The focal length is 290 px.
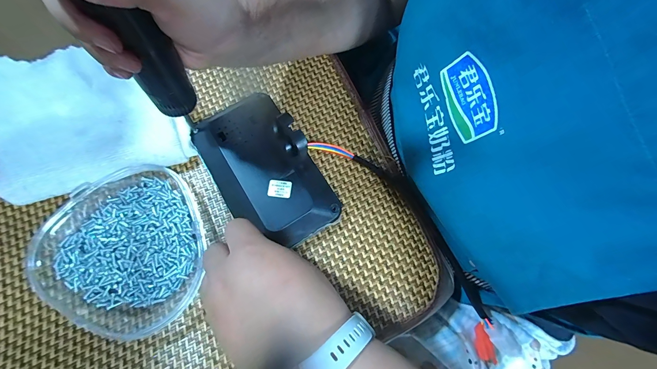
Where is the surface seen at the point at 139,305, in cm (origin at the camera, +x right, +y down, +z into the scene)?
(-16.5, 10.5, 25.4)

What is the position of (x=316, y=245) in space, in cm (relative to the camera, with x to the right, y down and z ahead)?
(-1.1, 5.7, 27.5)

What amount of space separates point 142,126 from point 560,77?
33.4 centimetres

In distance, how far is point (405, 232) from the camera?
0.905 feet

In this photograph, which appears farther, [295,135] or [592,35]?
[295,135]

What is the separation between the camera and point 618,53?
0.455 feet

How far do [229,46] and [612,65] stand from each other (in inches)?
8.87

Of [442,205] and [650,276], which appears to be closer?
[650,276]

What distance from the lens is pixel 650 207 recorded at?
0.435 ft

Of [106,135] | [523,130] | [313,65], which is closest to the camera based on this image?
[523,130]

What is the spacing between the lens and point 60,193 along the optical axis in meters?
0.273

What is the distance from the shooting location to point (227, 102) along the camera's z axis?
0.319 metres

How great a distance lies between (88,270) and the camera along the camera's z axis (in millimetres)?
257

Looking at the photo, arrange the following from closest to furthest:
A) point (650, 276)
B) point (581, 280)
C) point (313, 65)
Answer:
point (650, 276) → point (581, 280) → point (313, 65)

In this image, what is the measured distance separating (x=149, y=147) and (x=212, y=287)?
164 mm

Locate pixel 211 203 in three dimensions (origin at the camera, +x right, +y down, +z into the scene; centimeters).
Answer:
(-11.7, 1.9, 29.0)

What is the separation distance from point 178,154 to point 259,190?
0.308 feet

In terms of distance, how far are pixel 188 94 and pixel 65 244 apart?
0.181 metres

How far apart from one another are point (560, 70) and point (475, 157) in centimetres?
6.7

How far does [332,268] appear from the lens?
264mm

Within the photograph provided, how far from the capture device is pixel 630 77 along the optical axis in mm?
135

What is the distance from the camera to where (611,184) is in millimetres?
143

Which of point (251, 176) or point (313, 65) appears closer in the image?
point (251, 176)
